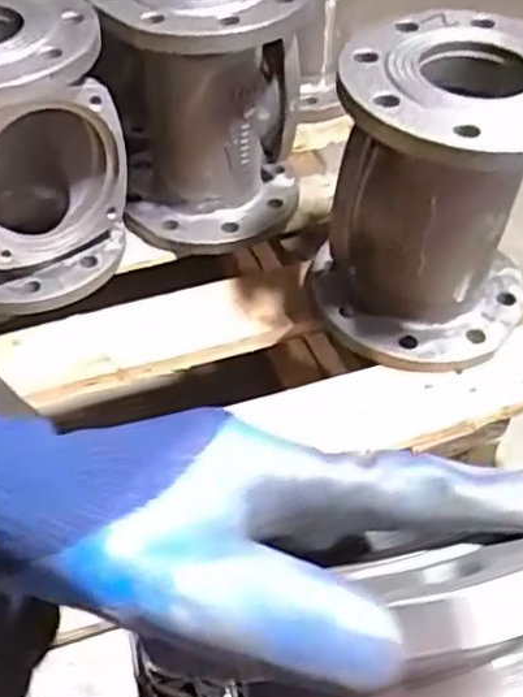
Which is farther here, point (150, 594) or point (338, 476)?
point (338, 476)

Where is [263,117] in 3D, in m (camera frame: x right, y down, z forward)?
(0.001, -0.217, 0.758)

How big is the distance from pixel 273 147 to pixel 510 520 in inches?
24.39

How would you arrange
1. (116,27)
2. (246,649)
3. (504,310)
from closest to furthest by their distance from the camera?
(246,649), (116,27), (504,310)

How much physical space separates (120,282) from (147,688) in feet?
1.408

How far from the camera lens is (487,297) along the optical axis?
2.330ft

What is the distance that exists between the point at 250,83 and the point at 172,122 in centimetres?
8.2

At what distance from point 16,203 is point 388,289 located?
0.390m

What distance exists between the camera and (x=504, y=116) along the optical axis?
1.781ft

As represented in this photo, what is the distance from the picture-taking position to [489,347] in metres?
0.688

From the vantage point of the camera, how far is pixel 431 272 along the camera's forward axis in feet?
2.169

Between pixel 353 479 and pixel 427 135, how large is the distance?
0.356 metres

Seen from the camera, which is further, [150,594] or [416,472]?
[416,472]

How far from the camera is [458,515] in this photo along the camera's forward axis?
0.766 feet

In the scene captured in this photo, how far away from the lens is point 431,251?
648 millimetres

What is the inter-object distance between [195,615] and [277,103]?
0.653 metres

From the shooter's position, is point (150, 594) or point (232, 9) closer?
point (150, 594)

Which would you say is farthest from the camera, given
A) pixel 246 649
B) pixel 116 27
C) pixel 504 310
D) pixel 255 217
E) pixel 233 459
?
pixel 255 217

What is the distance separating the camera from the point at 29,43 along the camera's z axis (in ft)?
2.021

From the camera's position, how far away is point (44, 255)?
72.5 cm

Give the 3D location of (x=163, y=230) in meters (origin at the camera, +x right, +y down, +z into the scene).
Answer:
(-0.100, -0.118, 0.797)

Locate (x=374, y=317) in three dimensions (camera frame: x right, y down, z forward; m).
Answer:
(0.098, -0.026, 0.690)

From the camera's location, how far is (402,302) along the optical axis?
2.255 feet
